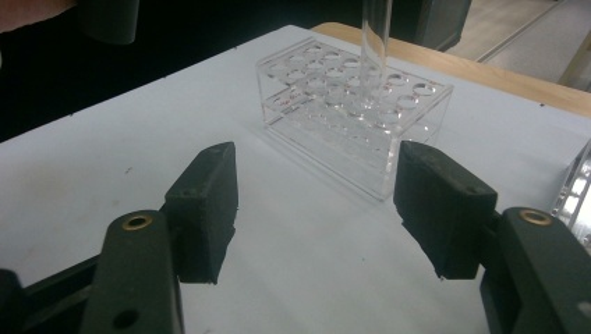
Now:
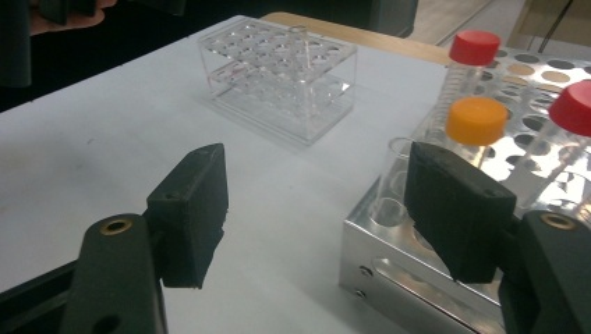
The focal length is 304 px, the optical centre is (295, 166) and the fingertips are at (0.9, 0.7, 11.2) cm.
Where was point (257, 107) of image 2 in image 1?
[318, 144]
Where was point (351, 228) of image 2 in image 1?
out of view
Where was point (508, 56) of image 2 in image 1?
out of view
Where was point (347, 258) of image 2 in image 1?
out of view
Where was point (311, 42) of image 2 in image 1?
[392, 75]
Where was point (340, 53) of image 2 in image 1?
[433, 94]
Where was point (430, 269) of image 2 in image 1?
out of view
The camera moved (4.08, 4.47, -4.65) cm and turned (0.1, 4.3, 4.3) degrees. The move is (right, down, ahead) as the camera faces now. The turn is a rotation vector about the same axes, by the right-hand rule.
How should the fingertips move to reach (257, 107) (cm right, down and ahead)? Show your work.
Same point in image 1: (318, 144)
Lens distortion: small
Corrected for the turn = (318, 144) rotated by (-0.1, -4.3, -4.3) degrees = (293, 144)
Disparity in y = 144 - 107 = 37 px
Pixels from centre = 144 - 166 = -22 px
Depth = (focal length * move down - pixels from centre * move ahead) / disparity = (304 * 4.47 - (-22) * (-4.65)) / 37 = (1358.88 - 102.3) / 37 = 1256.58 / 37 = 34.0 cm
Right of the camera = (x - centre x) * depth / focal length = (257 - 295) * 34.0 / 304 = -4.2 cm
Down from the camera = (y - centre y) * depth / focal length = (107 - 166) * 34.0 / 304 = -6.6 cm
Offset = (right, down, depth) - fingertips = (-4.2, -6.6, 34.0) - (0.9, 0.7, 11.2) = (-5.1, -7.3, 22.8) cm
Between the fingers? no
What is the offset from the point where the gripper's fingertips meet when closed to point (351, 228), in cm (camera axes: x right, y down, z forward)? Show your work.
Same point in image 1: out of view, so can't triangulate
Depth by eye: about 15.2 cm
Right of the camera = (x - centre x) * depth / focal length = (351 - 295) * 15.2 / 304 = 2.8 cm
Down from the camera = (y - centre y) * depth / focal length = (228 - 166) * 15.2 / 304 = 3.1 cm
Offset = (right, down, depth) - fingertips = (2.8, 3.1, 15.2) - (0.9, 0.7, 11.2) = (1.9, 2.4, 4.0) cm
Between the fingers? no
